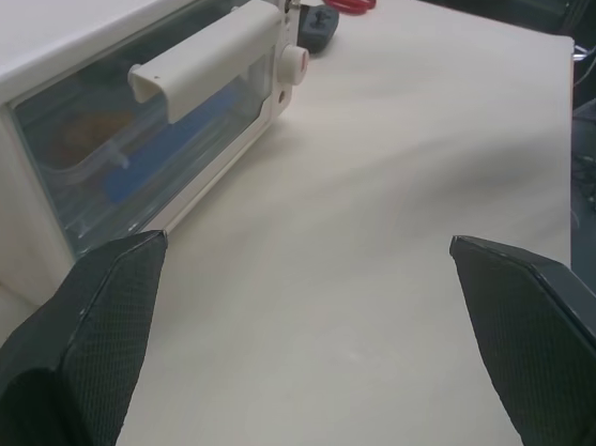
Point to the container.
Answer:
(116,155)

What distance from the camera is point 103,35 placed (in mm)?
171

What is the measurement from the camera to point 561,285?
71mm

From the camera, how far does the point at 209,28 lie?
0.762 feet

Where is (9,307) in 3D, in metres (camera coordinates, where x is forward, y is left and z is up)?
(0.268, 0.190, -0.056)

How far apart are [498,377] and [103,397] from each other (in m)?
0.072

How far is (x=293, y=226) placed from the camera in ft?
1.128

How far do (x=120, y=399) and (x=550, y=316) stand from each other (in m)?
0.073

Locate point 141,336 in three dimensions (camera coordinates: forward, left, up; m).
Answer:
(0.083, 0.031, -0.023)

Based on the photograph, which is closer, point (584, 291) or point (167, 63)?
point (584, 291)

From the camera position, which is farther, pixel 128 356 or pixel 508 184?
pixel 508 184

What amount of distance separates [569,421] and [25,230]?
0.207 meters

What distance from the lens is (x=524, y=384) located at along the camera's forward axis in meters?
0.074

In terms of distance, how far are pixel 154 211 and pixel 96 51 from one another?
0.402ft

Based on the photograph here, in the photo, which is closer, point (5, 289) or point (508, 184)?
point (5, 289)

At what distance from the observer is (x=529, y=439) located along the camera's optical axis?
7.4cm

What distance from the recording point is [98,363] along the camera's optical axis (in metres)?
0.064

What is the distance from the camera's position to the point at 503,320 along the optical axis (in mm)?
81
